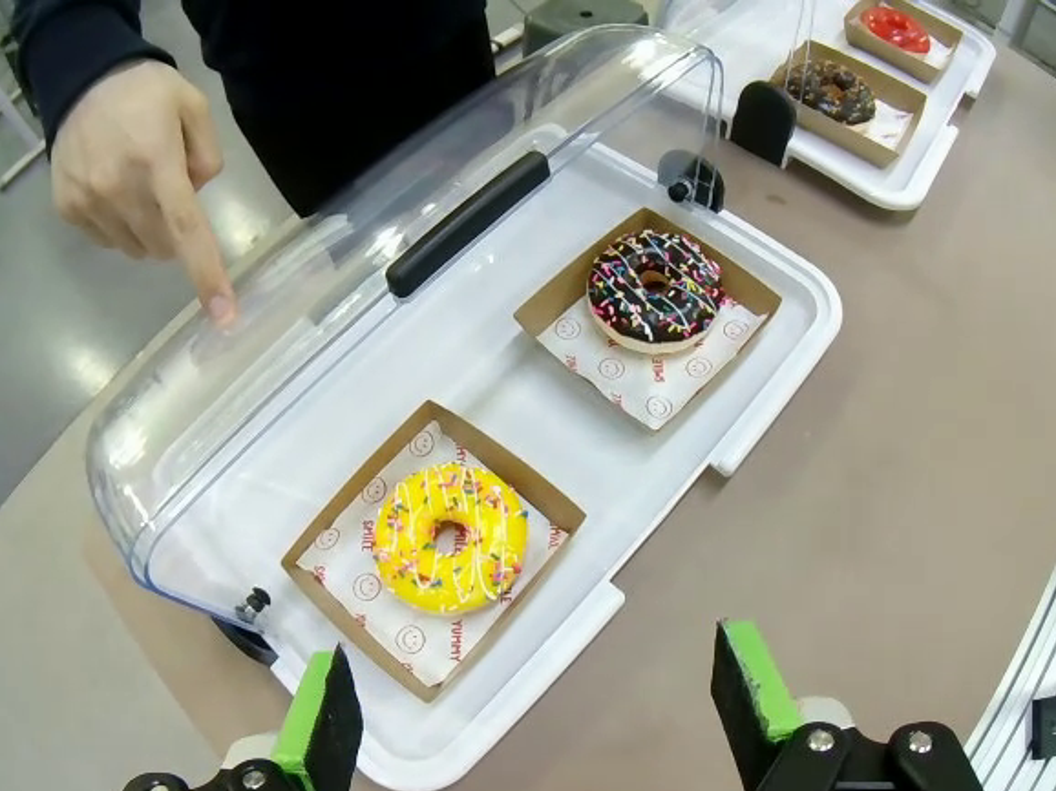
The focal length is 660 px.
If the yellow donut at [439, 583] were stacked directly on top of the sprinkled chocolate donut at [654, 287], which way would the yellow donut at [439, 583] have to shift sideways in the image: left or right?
right
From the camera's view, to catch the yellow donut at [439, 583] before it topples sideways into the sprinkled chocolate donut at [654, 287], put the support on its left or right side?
right
